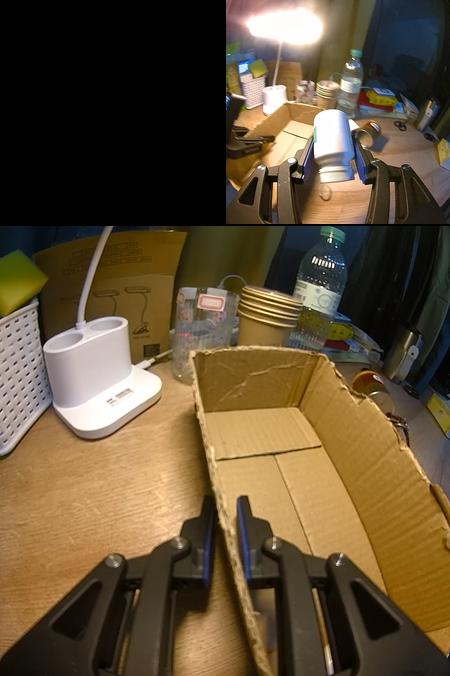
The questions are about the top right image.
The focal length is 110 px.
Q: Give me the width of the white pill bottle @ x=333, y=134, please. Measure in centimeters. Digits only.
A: 3.8
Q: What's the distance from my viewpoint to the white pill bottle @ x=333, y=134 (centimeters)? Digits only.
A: 9.6
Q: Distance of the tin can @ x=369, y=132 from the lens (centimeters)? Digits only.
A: 25.4
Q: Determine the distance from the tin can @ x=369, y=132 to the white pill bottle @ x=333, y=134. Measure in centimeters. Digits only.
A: 18.5
